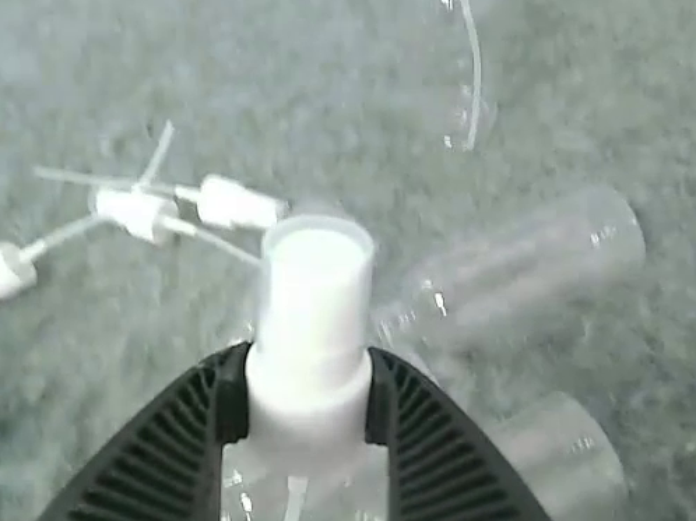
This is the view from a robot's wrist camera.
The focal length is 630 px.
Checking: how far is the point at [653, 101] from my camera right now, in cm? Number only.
29.3
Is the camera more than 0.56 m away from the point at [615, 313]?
no
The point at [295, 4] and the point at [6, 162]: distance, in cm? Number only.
19.1
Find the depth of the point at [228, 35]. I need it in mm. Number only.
377
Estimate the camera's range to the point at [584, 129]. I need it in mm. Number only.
296
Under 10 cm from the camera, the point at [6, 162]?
no
